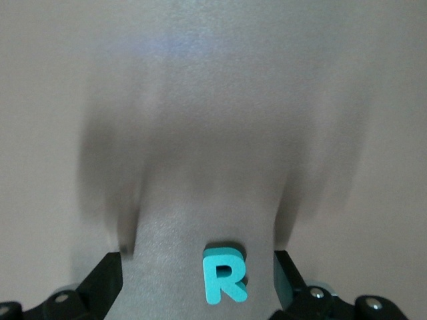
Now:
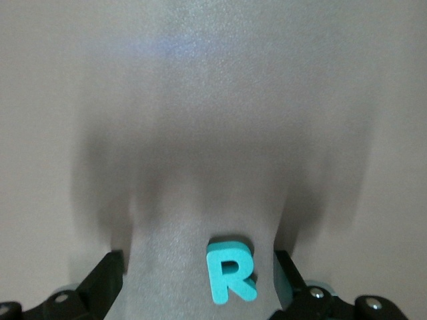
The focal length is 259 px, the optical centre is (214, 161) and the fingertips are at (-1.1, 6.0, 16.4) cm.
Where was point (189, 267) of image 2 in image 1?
[185, 270]
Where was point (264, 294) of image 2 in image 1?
[253, 295]
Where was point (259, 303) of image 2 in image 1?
[249, 304]
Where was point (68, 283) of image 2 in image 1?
[69, 282]
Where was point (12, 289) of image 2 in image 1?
[12, 288]
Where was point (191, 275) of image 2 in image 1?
[187, 277]
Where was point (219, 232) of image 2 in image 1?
[215, 238]
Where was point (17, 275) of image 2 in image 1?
[19, 273]
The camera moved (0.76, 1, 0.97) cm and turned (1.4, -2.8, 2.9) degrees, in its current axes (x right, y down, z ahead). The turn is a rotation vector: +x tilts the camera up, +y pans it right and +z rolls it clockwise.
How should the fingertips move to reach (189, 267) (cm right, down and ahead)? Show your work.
Same point in image 1: (185, 270)
Lens distortion: small
Corrected for the turn = (185, 270) rotated by (-1.4, 2.8, -2.9) degrees = (203, 278)
Disparity in x = 203 − 189 = 14 px
Pixels from centre = 203 − 214 = -11 px
Depth = (focal length × move right − pixels from centre × move ahead) ÷ disparity = (259 × 0.76 − (-11) × 0.97) ÷ 14 = (196.84 − (-10.67)) ÷ 14 = 207.51 ÷ 14 = 14.8 cm
Right of the camera = (x − centre x) × depth ÷ focal length = (189 − 214) × 14.8 ÷ 259 = -1.4 cm
Down from the camera = (y − centre y) × depth ÷ focal length = (267 − 161) × 14.8 ÷ 259 = 6.1 cm
Offset = (right, down, depth) − fingertips = (-1.4, 6.1, 14.8) − (-1.1, 6.0, 16.4) = (-0.3, 0.1, -1.6) cm
Between the fingers? yes
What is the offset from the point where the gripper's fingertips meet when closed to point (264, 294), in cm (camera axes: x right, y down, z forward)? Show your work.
Same point in image 1: (253, 295)
Lens distortion: small, but the point shifts too little to triangulate reliably
Estimated depth ≈ 15.2 cm
Right of the camera = (x − centre x) × depth ÷ focal length = (264 − 214) × 15.2 ÷ 259 = 2.9 cm
Down from the camera = (y − centre y) × depth ÷ focal length = (294 − 161) × 15.2 ÷ 259 = 7.8 cm
Offset = (right, down, depth) − fingertips = (2.9, 7.8, 15.2) − (-1.1, 6.0, 16.4) = (4.0, 1.8, -1.2) cm
Between the fingers? no
